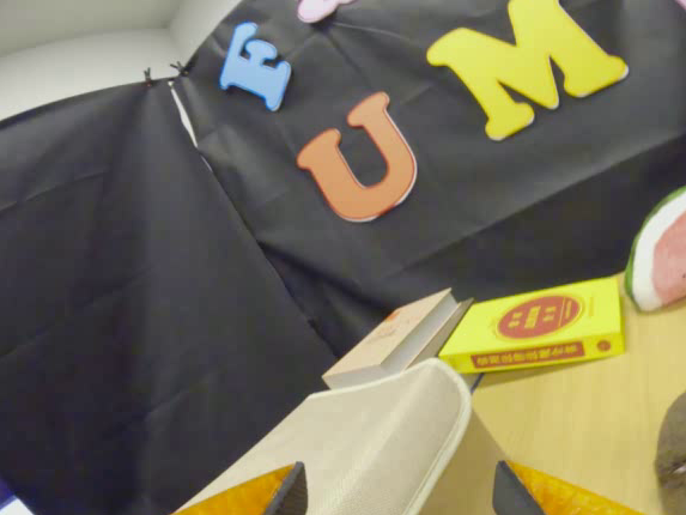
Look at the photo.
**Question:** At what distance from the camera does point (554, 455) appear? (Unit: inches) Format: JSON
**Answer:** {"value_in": 10.9}

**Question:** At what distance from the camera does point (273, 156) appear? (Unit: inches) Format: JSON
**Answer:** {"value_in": 43.4}

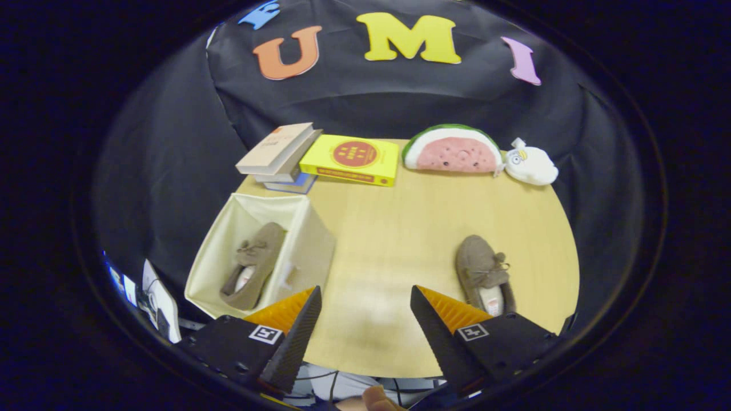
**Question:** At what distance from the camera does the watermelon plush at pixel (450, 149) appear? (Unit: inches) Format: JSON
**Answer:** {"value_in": 17.1}

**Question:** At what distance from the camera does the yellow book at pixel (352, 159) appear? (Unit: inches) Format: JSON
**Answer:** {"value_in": 19.3}

